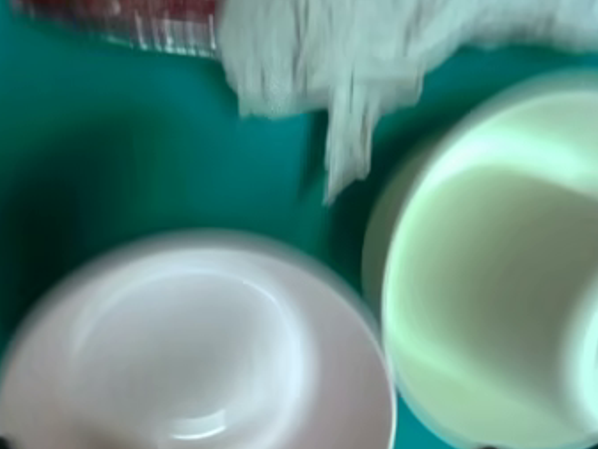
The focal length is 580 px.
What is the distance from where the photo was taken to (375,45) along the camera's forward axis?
163mm

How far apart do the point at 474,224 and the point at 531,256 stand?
20mm

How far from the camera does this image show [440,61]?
0.689 ft

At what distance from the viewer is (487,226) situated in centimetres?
17.4

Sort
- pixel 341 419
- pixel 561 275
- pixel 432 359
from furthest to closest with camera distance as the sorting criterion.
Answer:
pixel 341 419
pixel 432 359
pixel 561 275

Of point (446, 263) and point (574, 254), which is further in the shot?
point (446, 263)

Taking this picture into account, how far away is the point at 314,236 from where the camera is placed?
211 millimetres

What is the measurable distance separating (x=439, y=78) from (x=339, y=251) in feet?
0.228

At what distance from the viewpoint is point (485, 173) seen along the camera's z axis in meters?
0.189

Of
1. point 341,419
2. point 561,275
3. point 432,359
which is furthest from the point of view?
point 341,419

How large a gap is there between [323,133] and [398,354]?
0.080m

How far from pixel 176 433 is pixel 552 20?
0.185m

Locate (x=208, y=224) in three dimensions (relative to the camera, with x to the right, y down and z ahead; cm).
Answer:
(-3.2, 0.0, 20.0)

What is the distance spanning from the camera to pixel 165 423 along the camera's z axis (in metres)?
0.204

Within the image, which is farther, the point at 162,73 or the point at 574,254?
the point at 162,73

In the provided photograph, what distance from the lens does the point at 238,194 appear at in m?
0.201

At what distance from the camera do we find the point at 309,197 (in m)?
0.208

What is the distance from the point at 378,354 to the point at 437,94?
0.097 metres

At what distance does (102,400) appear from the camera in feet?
0.637

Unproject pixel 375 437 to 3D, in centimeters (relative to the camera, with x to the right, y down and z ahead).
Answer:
(2.4, 6.7, 18.0)

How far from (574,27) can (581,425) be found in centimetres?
11.8

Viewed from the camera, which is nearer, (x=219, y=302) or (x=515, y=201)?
(x=515, y=201)

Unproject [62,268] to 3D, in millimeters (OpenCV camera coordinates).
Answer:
(-81, 15, 190)
